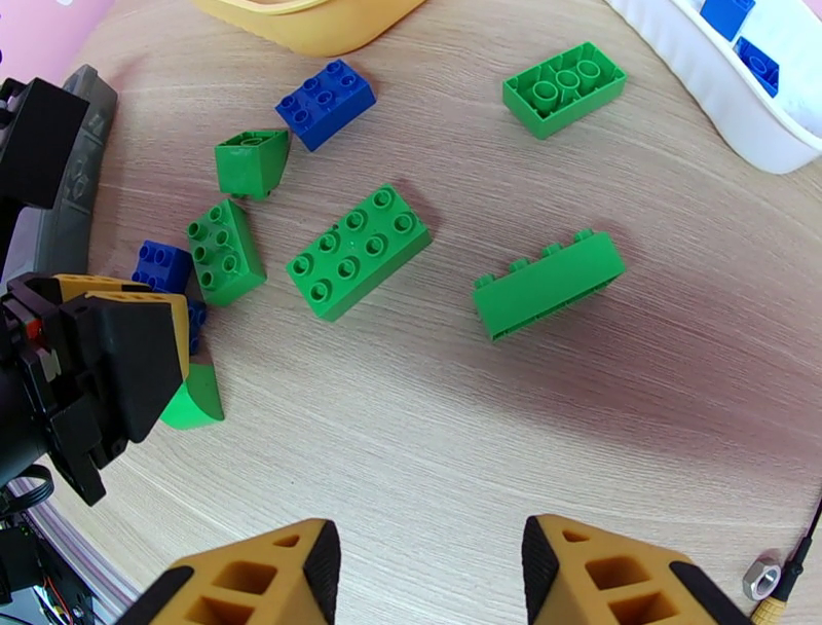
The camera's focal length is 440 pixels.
> To find the long green brick at x=537, y=289 in the image after spotting the small blue brick at x=332, y=99, should I look left or right?
right
> Counting the long green brick at x=537, y=289 and the small blue brick at x=332, y=99, how many lie further right in the image than the small blue brick at x=332, y=99: one or none?
one
